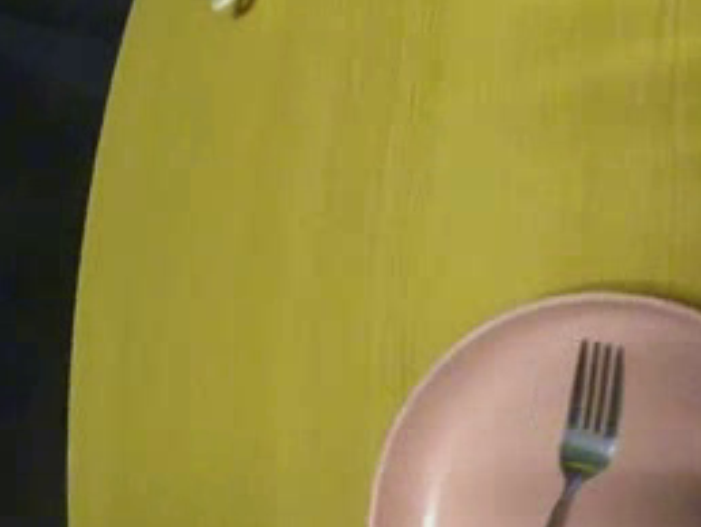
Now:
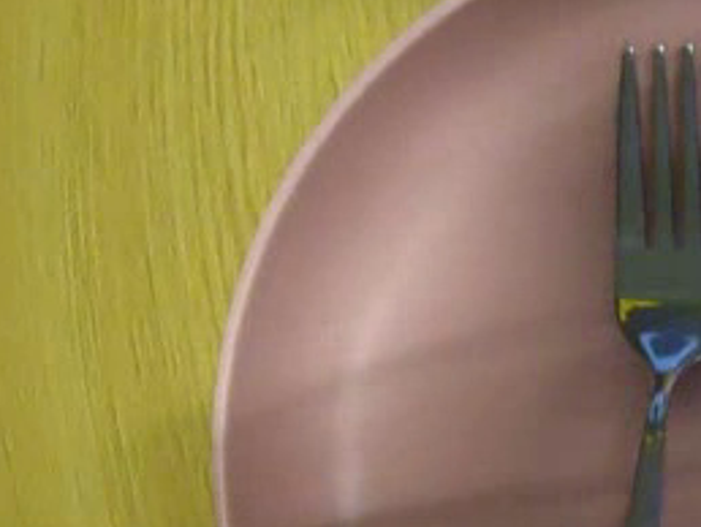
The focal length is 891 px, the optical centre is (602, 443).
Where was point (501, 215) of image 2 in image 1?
[517, 404]
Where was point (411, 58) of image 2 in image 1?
[487, 335]
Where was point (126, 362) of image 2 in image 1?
[328, 417]
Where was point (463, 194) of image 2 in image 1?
[503, 391]
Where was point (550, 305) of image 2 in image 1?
[529, 449]
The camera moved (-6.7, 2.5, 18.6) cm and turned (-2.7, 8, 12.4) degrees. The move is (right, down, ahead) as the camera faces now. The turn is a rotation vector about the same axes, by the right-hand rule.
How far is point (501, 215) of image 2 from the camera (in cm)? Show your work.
Match in image 1: (517, 404)
Lens distortion: too large to triangulate
Depth ~ 15.0 cm
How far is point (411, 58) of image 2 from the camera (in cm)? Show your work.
Match in image 1: (487, 335)
Lens distortion: too large to triangulate
Depth ~ 12.9 cm
